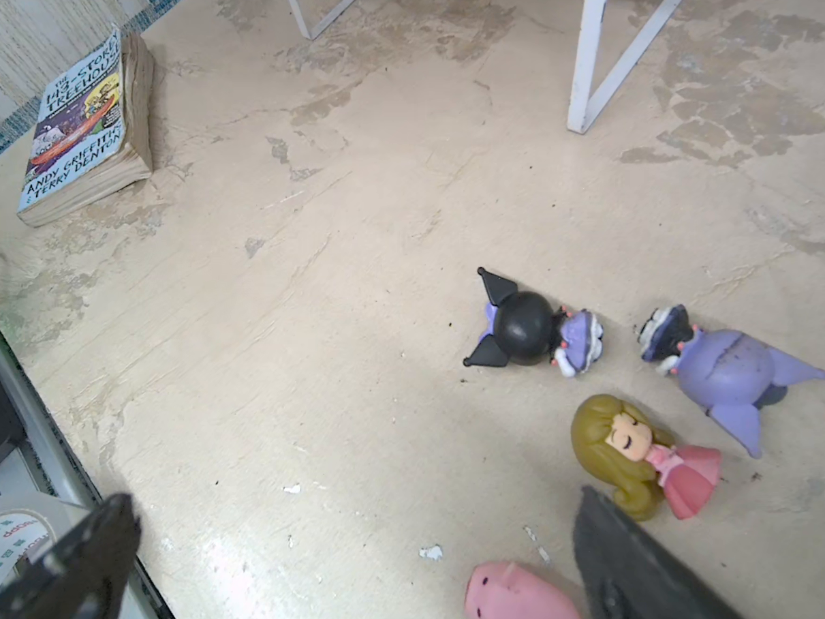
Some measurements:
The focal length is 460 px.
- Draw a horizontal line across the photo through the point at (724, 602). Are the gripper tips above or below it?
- Above.
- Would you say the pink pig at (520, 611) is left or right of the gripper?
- Right.
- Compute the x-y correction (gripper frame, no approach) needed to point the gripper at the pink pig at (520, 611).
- Right by 6.8 cm, then down by 11.5 cm.
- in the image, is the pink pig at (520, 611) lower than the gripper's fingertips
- Yes.
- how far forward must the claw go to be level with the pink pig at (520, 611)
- 4.5 cm.
